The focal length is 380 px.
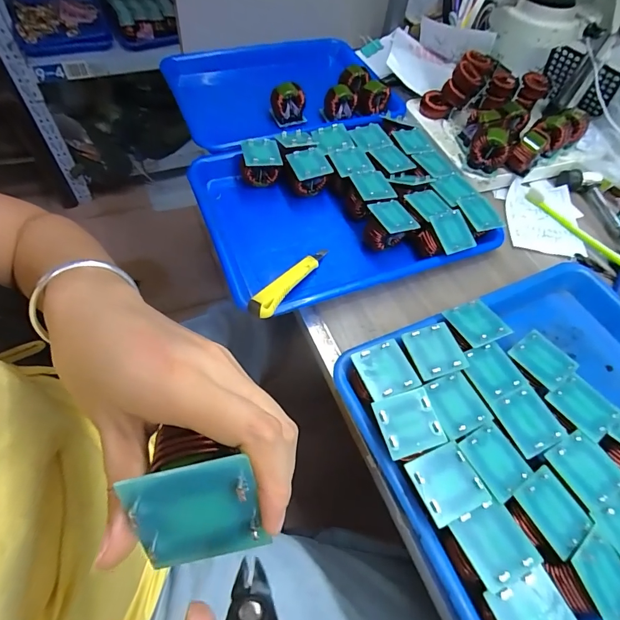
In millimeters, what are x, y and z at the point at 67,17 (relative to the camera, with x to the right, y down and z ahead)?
(-771, -929, 1170)

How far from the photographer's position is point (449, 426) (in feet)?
0.997

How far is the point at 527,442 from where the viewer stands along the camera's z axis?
1.005ft

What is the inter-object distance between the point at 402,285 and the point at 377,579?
12.97 inches

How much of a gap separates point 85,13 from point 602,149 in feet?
4.864

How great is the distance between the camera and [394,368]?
0.326 m

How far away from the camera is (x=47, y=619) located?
24.5 centimetres

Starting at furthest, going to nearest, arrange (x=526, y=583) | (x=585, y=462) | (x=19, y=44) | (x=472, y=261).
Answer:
(x=19, y=44), (x=472, y=261), (x=585, y=462), (x=526, y=583)

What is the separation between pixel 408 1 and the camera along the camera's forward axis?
0.705 m

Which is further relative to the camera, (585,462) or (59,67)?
(59,67)

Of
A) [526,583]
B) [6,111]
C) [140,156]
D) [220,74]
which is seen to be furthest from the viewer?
[140,156]

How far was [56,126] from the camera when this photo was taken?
123.7 cm

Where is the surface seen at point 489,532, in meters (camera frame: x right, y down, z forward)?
(0.123, 0.153, 0.267)

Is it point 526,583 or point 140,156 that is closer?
point 526,583

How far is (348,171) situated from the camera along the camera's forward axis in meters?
0.463

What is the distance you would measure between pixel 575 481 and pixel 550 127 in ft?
1.526

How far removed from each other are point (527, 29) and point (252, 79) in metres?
0.434

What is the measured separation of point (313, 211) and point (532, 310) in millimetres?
281

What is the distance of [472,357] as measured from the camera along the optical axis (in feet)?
1.120

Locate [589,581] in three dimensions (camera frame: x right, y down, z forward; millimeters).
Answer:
(181, 176, 253)

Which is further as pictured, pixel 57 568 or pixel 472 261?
pixel 472 261

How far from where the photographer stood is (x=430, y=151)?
0.502 m

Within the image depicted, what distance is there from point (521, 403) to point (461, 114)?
1.485 ft
